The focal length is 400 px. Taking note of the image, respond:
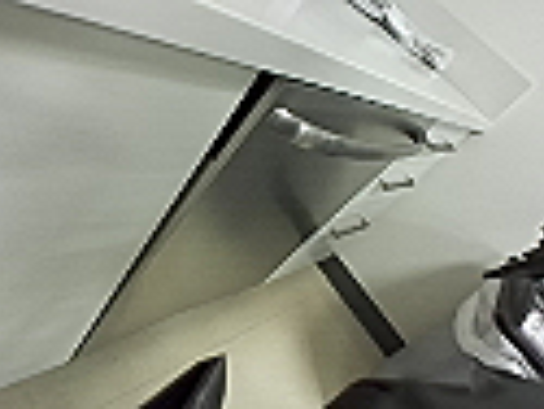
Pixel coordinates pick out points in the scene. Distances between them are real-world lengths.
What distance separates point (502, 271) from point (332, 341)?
93.5cm

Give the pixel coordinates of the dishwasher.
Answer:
(241, 237)

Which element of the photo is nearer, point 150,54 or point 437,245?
point 150,54

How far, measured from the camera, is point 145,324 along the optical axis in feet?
3.055

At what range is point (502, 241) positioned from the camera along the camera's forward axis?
4.231ft

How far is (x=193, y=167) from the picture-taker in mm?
514

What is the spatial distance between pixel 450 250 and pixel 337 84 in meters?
1.093

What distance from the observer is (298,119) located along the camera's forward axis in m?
0.506

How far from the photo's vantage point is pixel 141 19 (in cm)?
28.2

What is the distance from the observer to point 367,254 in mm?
1575

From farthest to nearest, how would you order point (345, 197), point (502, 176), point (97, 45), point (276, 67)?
point (502, 176), point (345, 197), point (276, 67), point (97, 45)

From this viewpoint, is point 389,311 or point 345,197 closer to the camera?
point 345,197

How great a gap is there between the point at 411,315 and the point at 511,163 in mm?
660

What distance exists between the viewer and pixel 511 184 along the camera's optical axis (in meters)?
1.255

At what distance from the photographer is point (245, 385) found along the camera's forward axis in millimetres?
1156

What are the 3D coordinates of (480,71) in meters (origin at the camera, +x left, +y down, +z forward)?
(-0.678, -0.432, 1.262)

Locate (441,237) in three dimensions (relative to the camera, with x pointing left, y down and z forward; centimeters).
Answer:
(-61.0, 11.8, 140.1)

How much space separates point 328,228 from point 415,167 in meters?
0.347
